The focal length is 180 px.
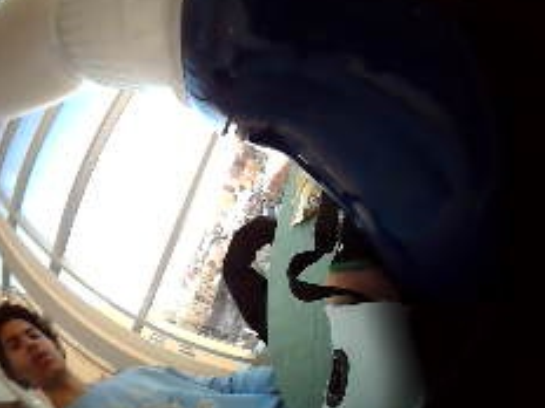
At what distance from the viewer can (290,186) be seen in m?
0.707

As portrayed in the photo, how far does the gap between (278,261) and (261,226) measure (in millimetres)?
457

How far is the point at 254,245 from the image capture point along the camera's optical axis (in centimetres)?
94.3

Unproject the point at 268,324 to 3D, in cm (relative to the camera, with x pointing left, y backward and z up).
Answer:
(-1.1, -41.1, -29.3)

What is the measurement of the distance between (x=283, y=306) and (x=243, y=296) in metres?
0.462

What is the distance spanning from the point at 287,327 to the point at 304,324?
0.182ft

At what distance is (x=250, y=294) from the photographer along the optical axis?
0.794 metres

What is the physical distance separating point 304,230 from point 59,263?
7.598 feet

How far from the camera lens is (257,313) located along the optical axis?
73.9 cm

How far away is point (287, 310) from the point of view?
0.375m

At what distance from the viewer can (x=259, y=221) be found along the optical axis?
1.010 metres

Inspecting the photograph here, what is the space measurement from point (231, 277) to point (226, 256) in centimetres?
11.6

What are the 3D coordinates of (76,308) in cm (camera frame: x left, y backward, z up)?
(149.6, -81.6, -100.9)

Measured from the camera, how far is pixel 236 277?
85.4 cm

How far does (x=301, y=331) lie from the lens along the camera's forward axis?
0.298 meters

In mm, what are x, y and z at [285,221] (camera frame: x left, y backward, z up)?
(-44, -625, -58)

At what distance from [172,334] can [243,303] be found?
1204 mm

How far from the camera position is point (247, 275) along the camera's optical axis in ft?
2.797
